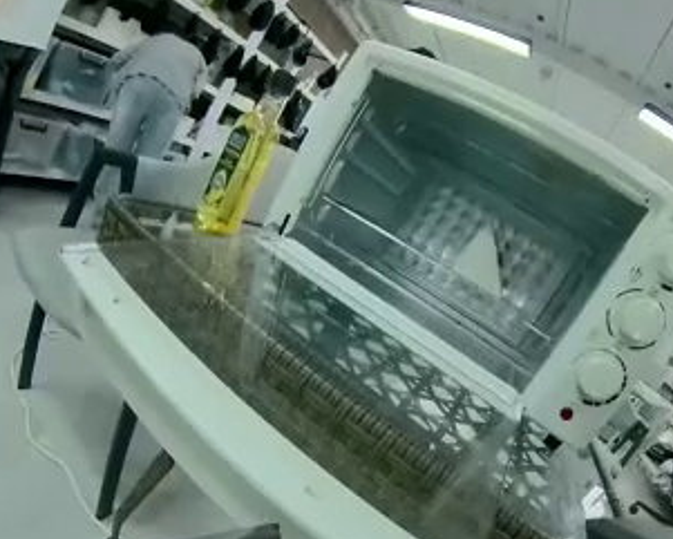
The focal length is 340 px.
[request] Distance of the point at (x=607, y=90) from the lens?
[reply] 2333 millimetres or so.
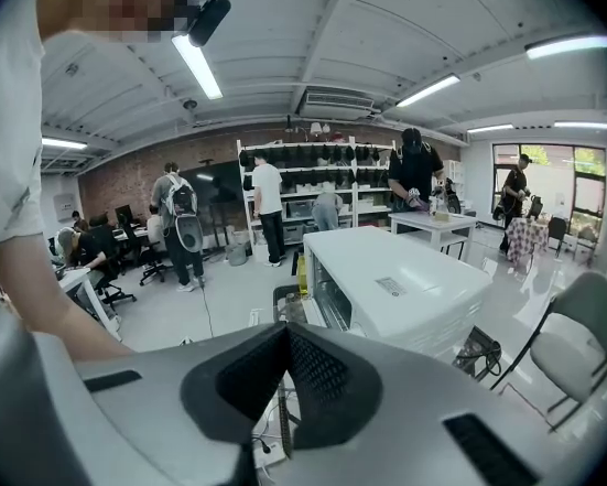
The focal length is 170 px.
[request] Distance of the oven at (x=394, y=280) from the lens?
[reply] 260 millimetres or so.
